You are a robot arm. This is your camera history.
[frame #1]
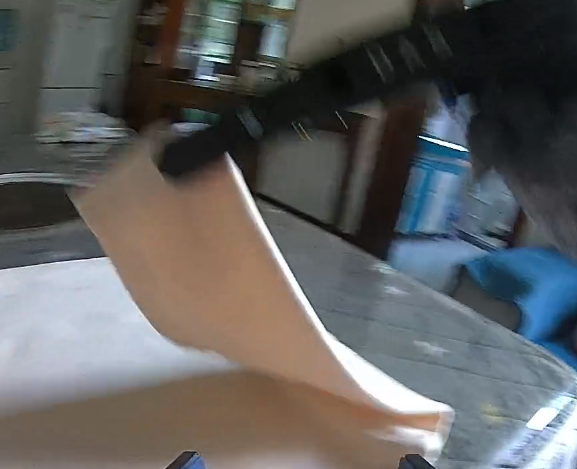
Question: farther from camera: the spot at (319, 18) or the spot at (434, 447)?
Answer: the spot at (319, 18)

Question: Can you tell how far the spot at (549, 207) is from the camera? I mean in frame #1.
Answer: 15 cm

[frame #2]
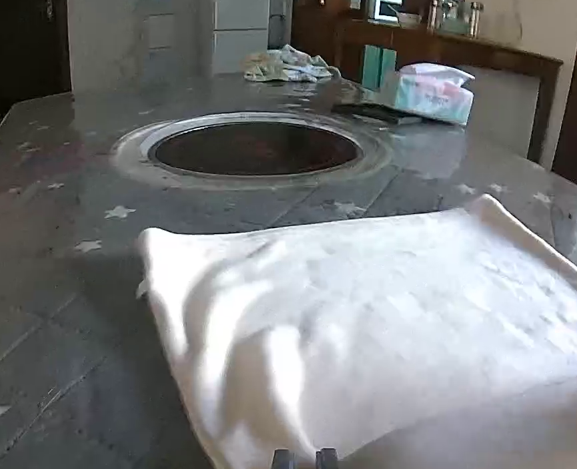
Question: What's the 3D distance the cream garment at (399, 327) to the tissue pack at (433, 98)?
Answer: 55 cm

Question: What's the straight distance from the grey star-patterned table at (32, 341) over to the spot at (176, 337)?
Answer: 9 cm

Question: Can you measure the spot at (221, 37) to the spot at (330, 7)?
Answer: 99 cm

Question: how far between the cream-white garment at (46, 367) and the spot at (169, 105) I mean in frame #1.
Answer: 239 cm

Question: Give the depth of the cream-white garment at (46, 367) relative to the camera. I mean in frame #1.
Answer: 26 cm

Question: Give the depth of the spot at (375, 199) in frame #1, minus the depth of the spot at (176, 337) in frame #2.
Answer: 234 cm

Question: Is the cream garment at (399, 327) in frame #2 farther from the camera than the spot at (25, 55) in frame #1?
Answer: no

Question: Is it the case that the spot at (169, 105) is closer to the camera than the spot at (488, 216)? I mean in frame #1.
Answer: yes

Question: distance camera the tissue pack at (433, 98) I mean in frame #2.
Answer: 72 cm

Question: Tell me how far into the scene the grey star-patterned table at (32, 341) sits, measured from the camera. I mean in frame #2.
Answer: 24 cm

